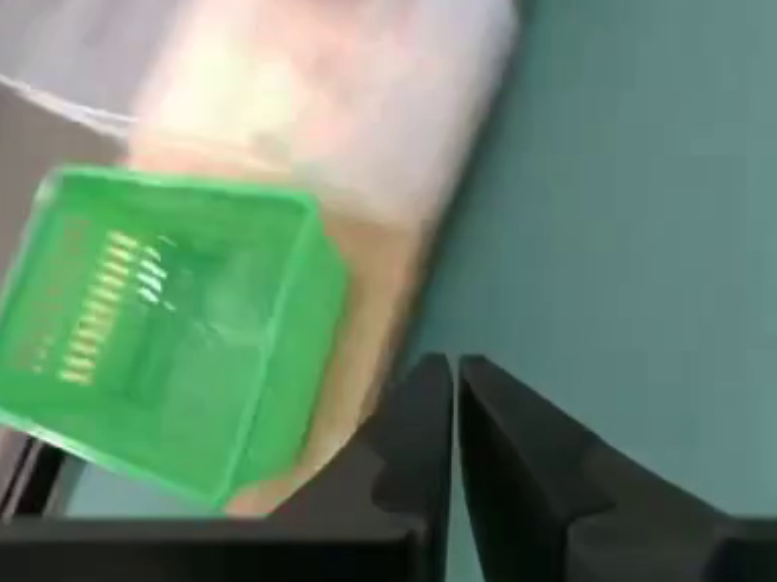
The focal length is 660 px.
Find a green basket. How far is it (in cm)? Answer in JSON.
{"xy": [151, 359], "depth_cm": 33.0}
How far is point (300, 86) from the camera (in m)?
0.358
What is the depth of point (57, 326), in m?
0.300
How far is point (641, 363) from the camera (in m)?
0.270
